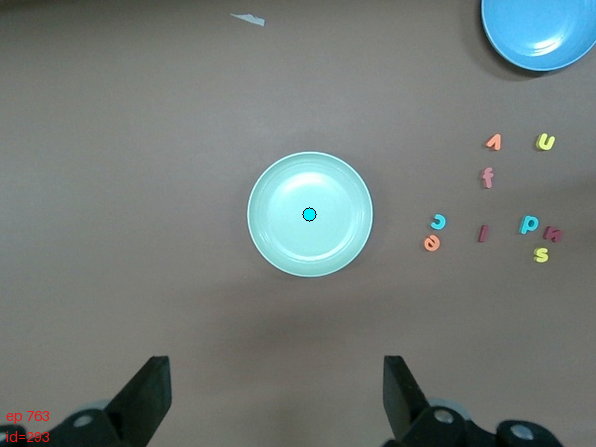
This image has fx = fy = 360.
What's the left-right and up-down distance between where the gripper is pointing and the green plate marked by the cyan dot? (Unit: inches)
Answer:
0.9 right, 1.8 up
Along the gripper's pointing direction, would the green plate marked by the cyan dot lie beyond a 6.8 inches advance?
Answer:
Yes.
